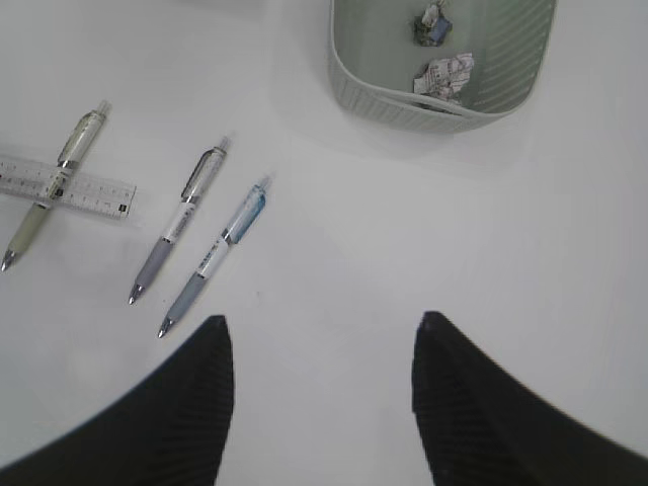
- Is the camera more than 90 cm away from the spot at (452, 183)?
= No.
- What's the distance from my viewpoint to the spot at (72, 137), in centimeters? Digits only.
= 39.6
- How far away does the spot at (193, 258) sit from the point where this was shot, in centimeters? Digits only.
= 40.1
- Tell me how far it is between the spot at (53, 21) and the spot at (452, 183). Report lengths in centimeters. Digits only.
= 35.9
- distance camera the spot at (430, 300)
Report lengths in centimeters. Digits only.
= 41.8
- How much is the distance from the spot at (430, 300) to the spot at (108, 219), in centimeters? Digits only.
= 27.0
- Report the depth value at the spot at (558, 241). Report lengths in centimeters. Digits only.
= 43.6
- What's the depth of the spot at (53, 21) in this frame, in centimeters? Digits only.
= 41.1
